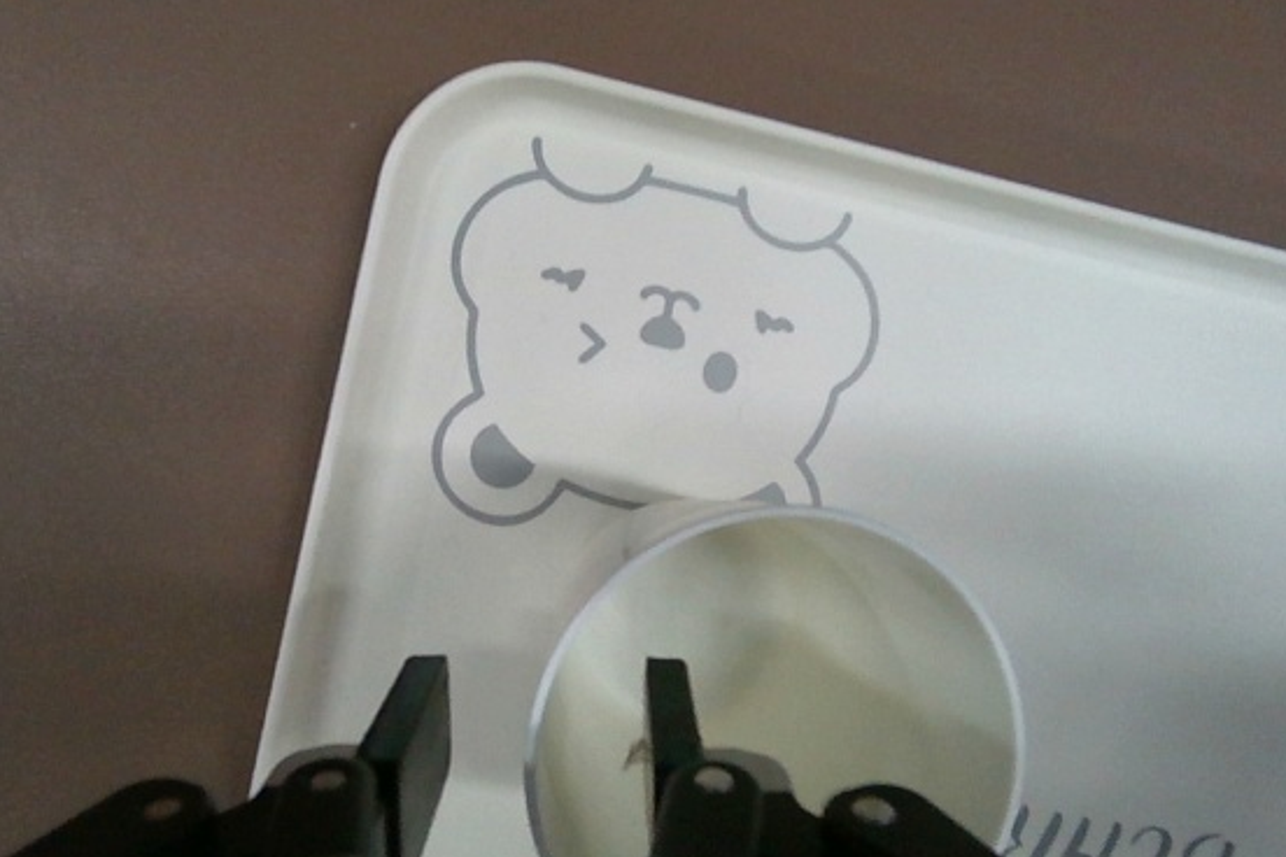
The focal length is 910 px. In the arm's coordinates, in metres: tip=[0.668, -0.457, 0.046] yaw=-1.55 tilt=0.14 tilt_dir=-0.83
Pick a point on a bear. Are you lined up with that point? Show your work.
Bear: at (651, 378)
Spot straight below the gripper: (542, 740)
Error right in the image ≈ 0.029 m
Error up in the image ≈ 0.067 m
Image right, in the arm's axes = (cos(yaw), sin(yaw)) = (cos(-1.55), sin(-1.55)) = (0.021, -1.000)
Image up, in the arm's axes = (-sin(yaw), cos(yaw)) = (1.000, 0.021)
Move = error right * image right + error up * image up = 0.029 * (0.021, -1.000) + 0.067 * (1.000, 0.021) = (0.068, -0.028) m
Target = tip + move = (0.668, -0.457) + (0.068, -0.028) = (0.736, -0.485) m
Distance to move = sqrt(0.068^2 + (-0.028)^2) = 0.074 m
Lined up (within 0.02 m)? 0.074 >= 0.02, so no
